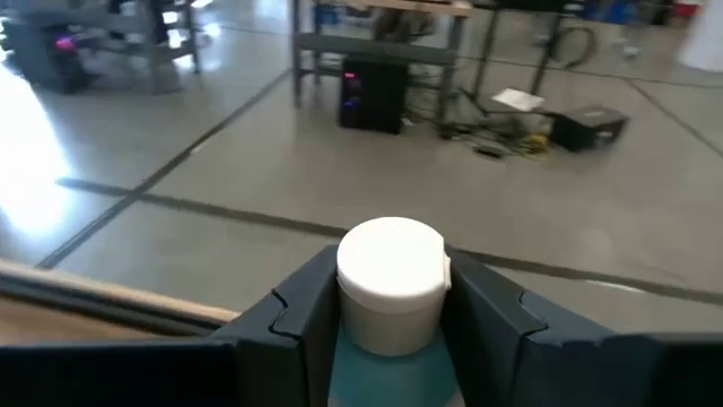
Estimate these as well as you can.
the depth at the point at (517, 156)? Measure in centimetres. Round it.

Around 249 centimetres

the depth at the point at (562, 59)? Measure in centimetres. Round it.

Around 257 centimetres

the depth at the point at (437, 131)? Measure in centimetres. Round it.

Around 272 centimetres

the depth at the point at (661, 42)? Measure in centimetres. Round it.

Around 524 centimetres

